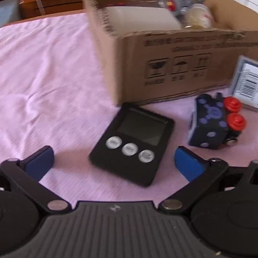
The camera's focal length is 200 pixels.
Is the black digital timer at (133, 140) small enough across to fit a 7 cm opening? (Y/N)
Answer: Y.
